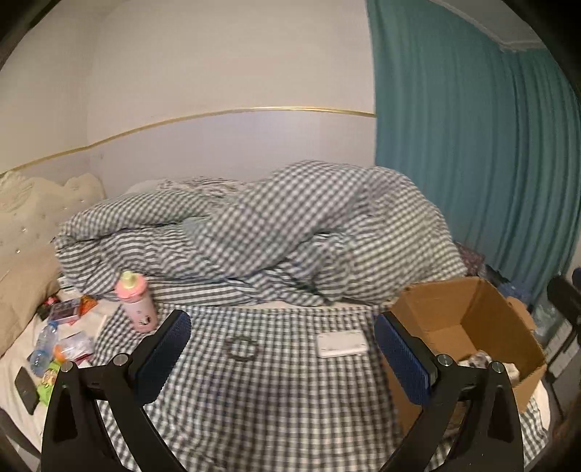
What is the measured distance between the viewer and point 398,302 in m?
0.370

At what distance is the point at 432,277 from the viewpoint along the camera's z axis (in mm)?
512

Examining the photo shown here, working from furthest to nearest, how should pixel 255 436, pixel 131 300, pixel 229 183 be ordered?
pixel 229 183
pixel 131 300
pixel 255 436

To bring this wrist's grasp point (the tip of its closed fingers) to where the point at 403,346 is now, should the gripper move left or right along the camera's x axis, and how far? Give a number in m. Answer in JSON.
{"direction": "right", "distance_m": 0.052}

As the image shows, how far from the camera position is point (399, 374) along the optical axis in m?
0.079

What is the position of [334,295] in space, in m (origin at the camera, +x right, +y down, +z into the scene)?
(0.126, 0.112, 0.516)

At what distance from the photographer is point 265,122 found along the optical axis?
1.143 meters

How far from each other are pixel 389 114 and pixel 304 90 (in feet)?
1.838

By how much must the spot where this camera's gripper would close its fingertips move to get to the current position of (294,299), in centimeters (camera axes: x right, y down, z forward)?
(3.2, 9.5, 43.6)

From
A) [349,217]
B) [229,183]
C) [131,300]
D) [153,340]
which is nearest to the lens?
[153,340]

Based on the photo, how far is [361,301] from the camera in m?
0.527

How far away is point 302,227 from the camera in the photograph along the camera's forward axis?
1.602 ft

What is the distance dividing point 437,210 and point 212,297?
2.423 ft

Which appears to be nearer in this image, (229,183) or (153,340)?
(153,340)

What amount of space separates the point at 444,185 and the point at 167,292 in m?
1.845

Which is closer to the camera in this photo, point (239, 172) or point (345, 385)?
point (345, 385)

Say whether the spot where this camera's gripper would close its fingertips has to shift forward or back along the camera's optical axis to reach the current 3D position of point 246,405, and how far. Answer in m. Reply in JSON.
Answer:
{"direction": "forward", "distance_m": 0.193}

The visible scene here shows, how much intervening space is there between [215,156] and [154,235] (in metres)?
0.844

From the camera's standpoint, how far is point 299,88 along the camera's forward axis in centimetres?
104.2

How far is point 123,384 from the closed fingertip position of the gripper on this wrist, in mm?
96

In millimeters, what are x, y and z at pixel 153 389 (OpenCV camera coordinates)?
(-52, 57, 67)

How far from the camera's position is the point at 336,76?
0.991 metres

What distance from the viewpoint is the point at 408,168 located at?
4.209 feet

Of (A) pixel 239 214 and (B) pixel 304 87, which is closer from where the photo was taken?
(A) pixel 239 214

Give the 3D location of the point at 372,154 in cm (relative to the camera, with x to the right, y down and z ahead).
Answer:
(55.5, -58.0, 120.6)

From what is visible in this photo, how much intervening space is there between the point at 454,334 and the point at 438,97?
1.564 meters

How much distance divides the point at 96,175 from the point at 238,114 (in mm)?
1219
